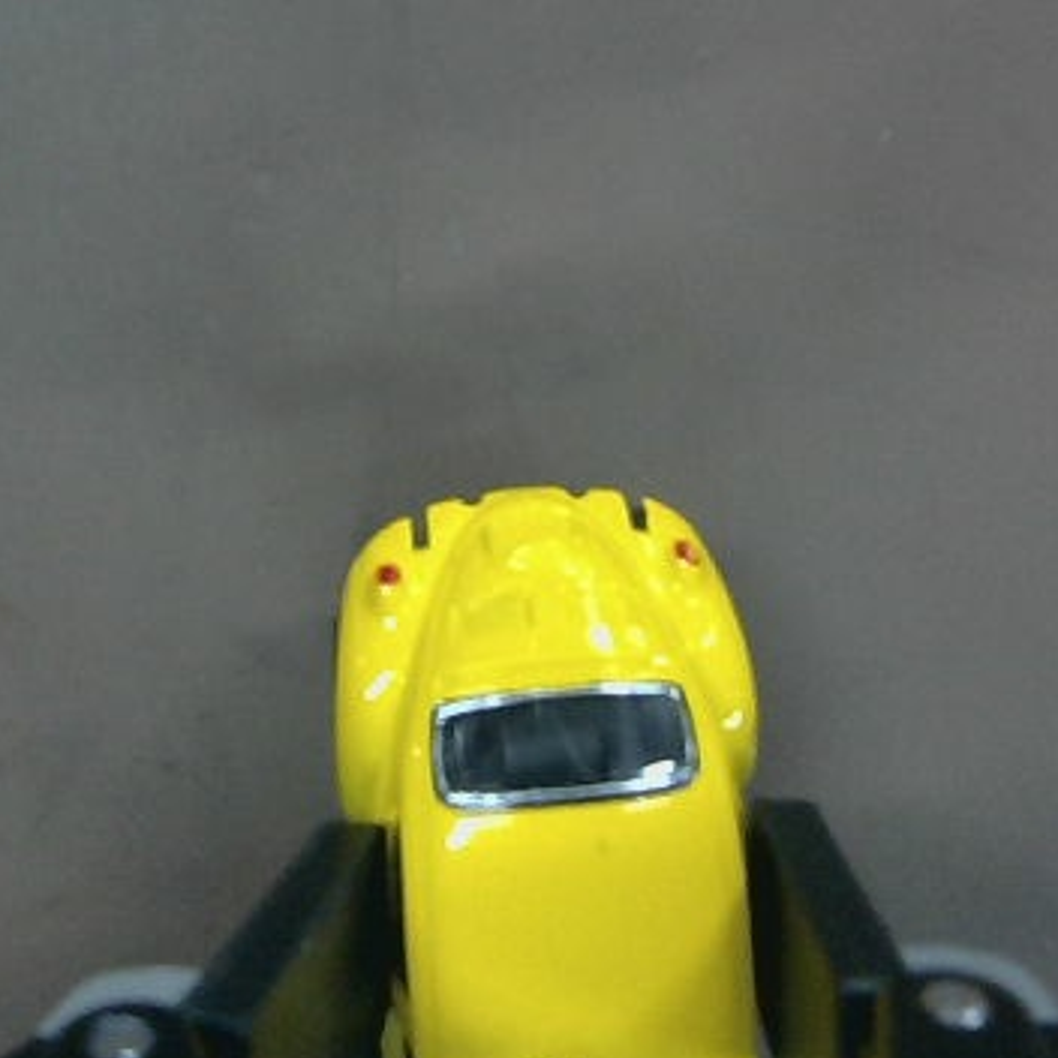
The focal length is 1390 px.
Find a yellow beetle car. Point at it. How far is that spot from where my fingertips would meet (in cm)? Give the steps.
Where the fingertips would meet: pixel (557, 894), depth ≈ 16.0 cm
Yellow beetle car: pixel (548, 704), depth ≈ 14.3 cm
Ahead = object depth − fingertip depth = 14.3 − 16.0 = -1.7 cm
Right of the fingertips ≈ -0.2 cm
Down from the fingertips ≈ -2.6 cm
Straight-line distance = √(ahead² + right² + down²) = √((-1.7)² + (-0.2)² + (-2.6)²) = 3.1 cm
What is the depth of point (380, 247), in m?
0.18
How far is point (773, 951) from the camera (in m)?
0.13
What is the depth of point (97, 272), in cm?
17.4
